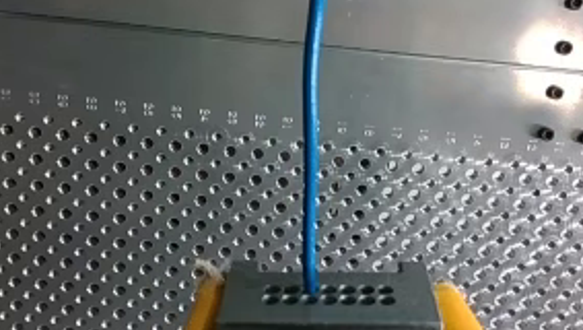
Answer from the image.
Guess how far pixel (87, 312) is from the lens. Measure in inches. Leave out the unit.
19.5

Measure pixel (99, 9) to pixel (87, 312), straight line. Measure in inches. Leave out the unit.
9.1

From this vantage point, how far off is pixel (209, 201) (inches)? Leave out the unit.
18.4

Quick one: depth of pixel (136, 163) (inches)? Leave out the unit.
18.2

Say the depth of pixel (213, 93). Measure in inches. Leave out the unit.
17.7

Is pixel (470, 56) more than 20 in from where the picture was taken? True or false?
False

